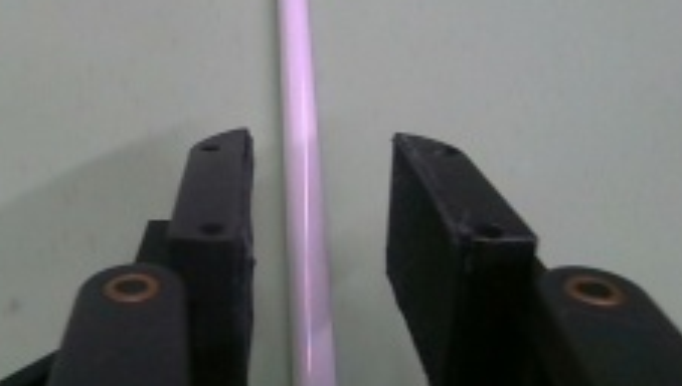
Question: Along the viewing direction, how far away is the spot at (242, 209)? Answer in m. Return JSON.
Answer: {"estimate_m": 0.076}

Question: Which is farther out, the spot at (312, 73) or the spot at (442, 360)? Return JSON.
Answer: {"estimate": "spot at (312, 73)"}

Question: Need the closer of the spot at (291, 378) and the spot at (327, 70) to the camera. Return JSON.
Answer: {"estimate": "spot at (291, 378)"}

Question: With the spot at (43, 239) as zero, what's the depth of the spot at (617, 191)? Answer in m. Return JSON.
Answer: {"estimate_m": 0.052}

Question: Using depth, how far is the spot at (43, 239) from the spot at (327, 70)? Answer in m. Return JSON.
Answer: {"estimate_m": 0.064}

